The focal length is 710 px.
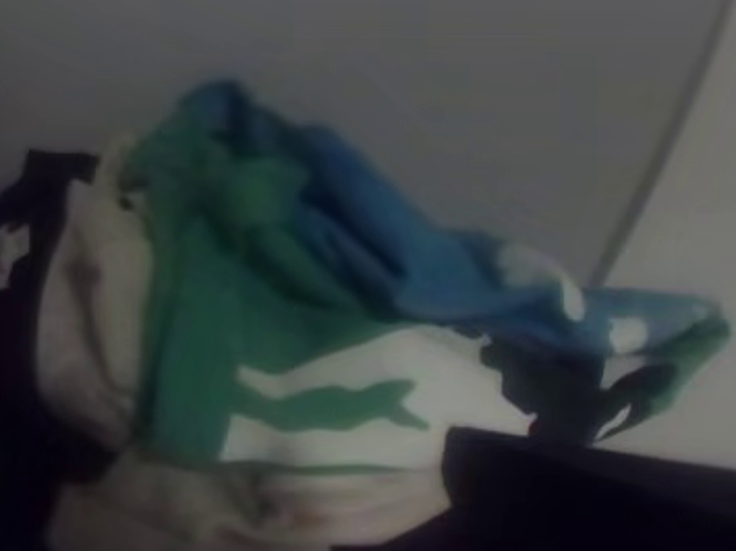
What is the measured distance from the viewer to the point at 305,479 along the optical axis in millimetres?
207

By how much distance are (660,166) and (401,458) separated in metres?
0.725

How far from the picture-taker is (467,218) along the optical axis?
0.780 m

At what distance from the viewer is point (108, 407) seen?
0.223m

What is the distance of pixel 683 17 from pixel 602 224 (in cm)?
27.4

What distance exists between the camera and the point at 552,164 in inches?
30.93

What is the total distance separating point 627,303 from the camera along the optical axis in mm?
308

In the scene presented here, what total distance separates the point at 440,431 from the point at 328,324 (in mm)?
50

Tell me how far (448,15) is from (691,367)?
0.483 meters

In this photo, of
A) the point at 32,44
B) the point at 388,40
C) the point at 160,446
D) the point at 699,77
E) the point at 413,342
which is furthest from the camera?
the point at 699,77

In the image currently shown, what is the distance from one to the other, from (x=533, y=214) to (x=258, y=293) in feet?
2.052

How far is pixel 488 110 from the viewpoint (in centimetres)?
73.9

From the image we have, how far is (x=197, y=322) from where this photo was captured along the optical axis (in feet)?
0.670

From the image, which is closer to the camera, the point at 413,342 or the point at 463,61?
the point at 413,342

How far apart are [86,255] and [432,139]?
55.2 centimetres

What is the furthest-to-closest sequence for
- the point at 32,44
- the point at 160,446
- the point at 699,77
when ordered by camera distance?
the point at 699,77, the point at 32,44, the point at 160,446

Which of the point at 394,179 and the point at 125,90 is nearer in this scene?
the point at 125,90

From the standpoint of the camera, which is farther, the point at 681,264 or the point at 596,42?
the point at 681,264

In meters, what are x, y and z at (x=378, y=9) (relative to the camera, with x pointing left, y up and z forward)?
(-0.017, 0.259, 0.665)

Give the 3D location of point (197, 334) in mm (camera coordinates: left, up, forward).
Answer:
(49, -17, 202)

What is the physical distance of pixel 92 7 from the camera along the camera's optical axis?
0.583 metres

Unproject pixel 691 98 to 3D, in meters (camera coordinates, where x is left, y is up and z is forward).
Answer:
(-0.409, 0.212, 0.802)

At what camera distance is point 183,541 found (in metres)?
0.197
